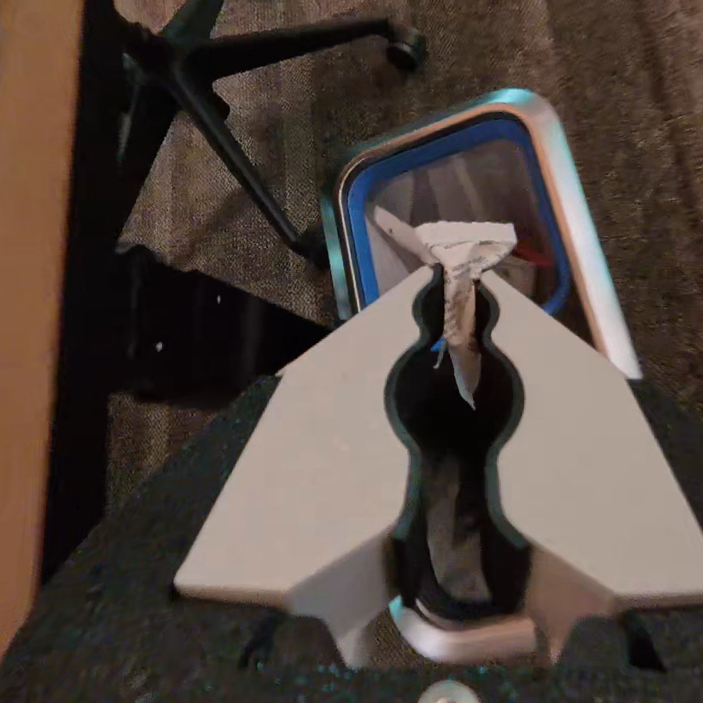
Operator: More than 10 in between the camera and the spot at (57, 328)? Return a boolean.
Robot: false
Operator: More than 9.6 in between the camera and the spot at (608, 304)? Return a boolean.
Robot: true
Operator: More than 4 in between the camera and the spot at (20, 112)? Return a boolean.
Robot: true
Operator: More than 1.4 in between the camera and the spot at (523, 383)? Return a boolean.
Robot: true
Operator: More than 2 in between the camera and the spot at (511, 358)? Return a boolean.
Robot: true
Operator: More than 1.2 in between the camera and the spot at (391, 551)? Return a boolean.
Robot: true
